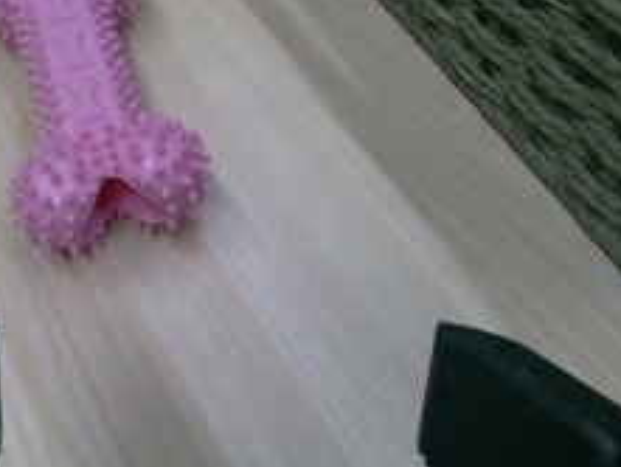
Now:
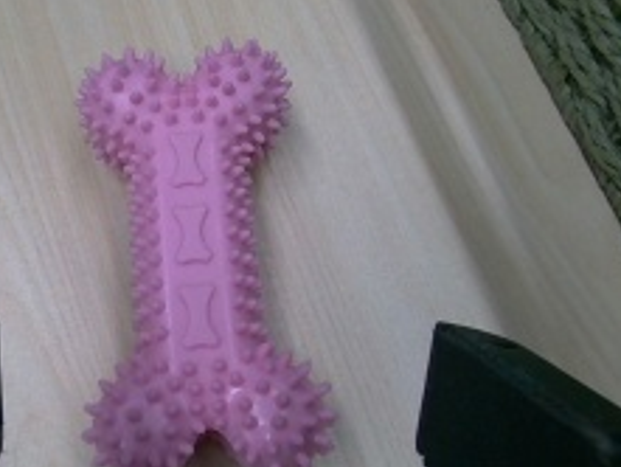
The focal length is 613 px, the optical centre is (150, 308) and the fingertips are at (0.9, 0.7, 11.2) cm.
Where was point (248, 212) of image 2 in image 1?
[116, 37]
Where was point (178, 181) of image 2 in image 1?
[55, 18]
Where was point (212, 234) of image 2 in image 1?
[88, 47]
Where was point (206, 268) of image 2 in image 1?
[88, 69]
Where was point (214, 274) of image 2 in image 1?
[95, 72]
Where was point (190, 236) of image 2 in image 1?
[71, 50]
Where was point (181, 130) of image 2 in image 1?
out of view
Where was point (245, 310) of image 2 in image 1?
[124, 94]
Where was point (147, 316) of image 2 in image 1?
[47, 114]
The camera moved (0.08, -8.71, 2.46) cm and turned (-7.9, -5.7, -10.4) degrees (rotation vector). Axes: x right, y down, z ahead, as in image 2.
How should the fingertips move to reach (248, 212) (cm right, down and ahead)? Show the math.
Same point in image 1: (116, 37)
Lens distortion: small
Without the rotation = (116, 37) rotated by (7.9, 5.7, 10.4) degrees = (238, -68)
Parallax in y = -68 - 212 = -280 px
Pixels from centre = -68 - 308 = -376 px
Depth = (focal length * move down - pixels from centre * move ahead) / parallax = (613 * (-8.71) - (-376) * 2.46) / (-280) = (-5339.23 - (-924.96)) / (-280) = -4414.27 / (-280) = 15.8 cm
Right of the camera = (x - centre x) * depth / focal length = (248 - 150) * 15.8 / 613 = 2.5 cm
Down from the camera = (y - centre y) * depth / focal length = (212 - 308) * 15.8 / 613 = -2.5 cm
Offset = (right, down, depth) - fingertips = (2.5, -2.5, 15.8) - (0.9, 0.7, 11.2) = (1.6, -3.2, 4.6) cm
Is that point where the fingertips would close? no
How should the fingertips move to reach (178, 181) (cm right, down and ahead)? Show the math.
Same point in image 1: (55, 18)
Lens distortion: small
Without the rotation = (55, 18) rotated by (7.9, 5.7, 10.4) degrees = (177, -99)
Parallax in y = -99 - 181 = -280 px
Pixels from centre = -99 - 308 = -407 px
Depth = (focal length * move down - pixels from centre * move ahead) / parallax = (613 * (-8.71) - (-407) * 2.46) / (-280) = (-5339.23 - (-1001.22)) / (-280) = -4338.01 / (-280) = 15.5 cm
Right of the camera = (x - centre x) * depth / focal length = (178 - 150) * 15.5 / 613 = 0.7 cm
Down from the camera = (y - centre y) * depth / focal length = (181 - 308) * 15.5 / 613 = -3.2 cm
Offset = (right, down, depth) - fingertips = (0.7, -3.2, 15.5) - (0.9, 0.7, 11.2) = (-0.2, -3.9, 4.3) cm
Is that point where the fingertips would close? no
